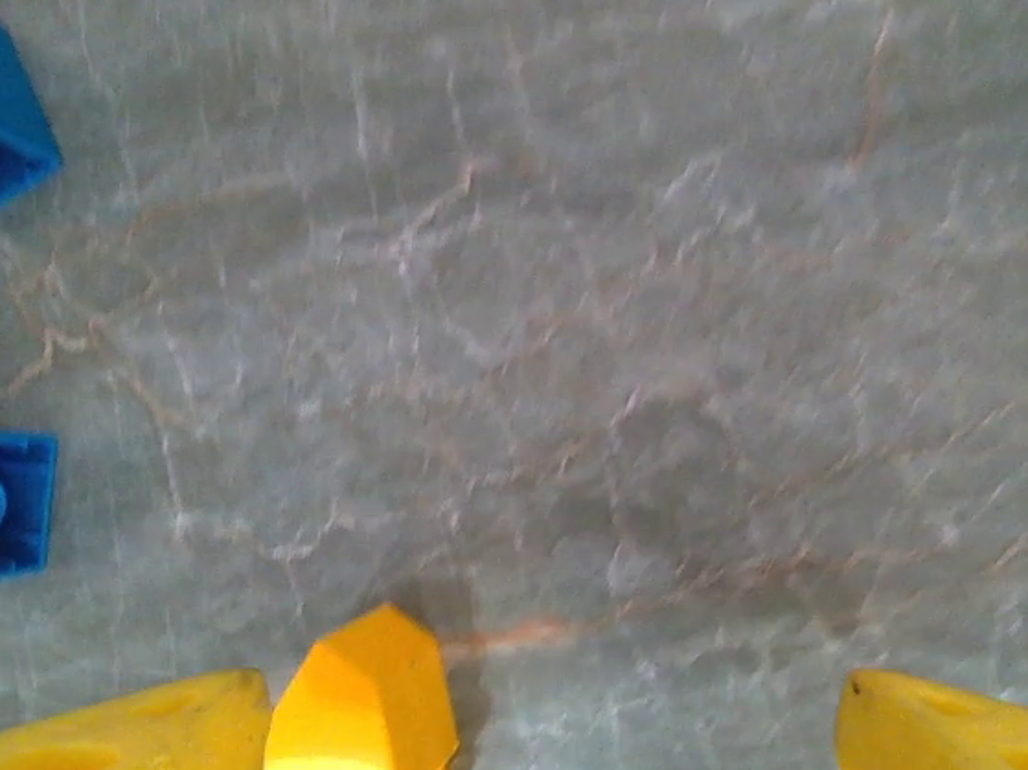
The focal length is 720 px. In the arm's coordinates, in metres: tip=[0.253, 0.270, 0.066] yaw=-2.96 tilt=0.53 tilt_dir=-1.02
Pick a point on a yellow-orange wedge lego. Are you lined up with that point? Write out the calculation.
Yellow-orange wedge lego: pixel (363, 739)
Going straight down, the gripper lands at: (606, 621)
Error right in the picture ~ -0.036 m
Error up in the picture ~ -0.014 m
Picture right, in the arm's axes = (cos(yaw), sin(yaw)) = (cos(-2.96), sin(-2.96)) = (-0.984, -0.181)
Picture up, in the arm's axes = (-sin(yaw), cos(yaw)) = (0.181, -0.984)
Move = error right * picture right + error up * picture up = -0.036 * (-0.984, -0.181) + (-0.014) * (0.181, -0.984) = (0.033, 0.020) m
Goal = tip + move = (0.253, 0.270) + (0.033, 0.020) = (0.286, 0.290) m
Distance to move = sqrt(0.033**2 + 0.020**2) = 0.039 m
Lined up (within 0.02 m)? 0.039 >= 0.02, so no
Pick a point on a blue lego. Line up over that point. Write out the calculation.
Blue lego: pixel (2, 467)
Going straight down, the gripper lands at: (606, 621)
Error right in the picture ~ -0.134 m
Error up in the picture ~ 0.031 m
Picture right, in the arm's axes = (cos(yaw), sin(yaw)) = (cos(-2.96), sin(-2.96)) = (-0.984, -0.181)
Picture up, in the arm's axes = (-sin(yaw), cos(yaw)) = (0.181, -0.984)
Move = error right * picture right + error up * picture up = -0.134 * (-0.984, -0.181) + 0.031 * (0.181, -0.984) = (0.137, -0.006) m
Goal = tip + move = (0.253, 0.270) + (0.137, -0.006) = (0.390, 0.264) m
Distance to move = sqrt(0.137**2 + (-0.006)**2) = 0.137 m
Lined up already (within 0.02 m)? 0.137 >= 0.02, so no
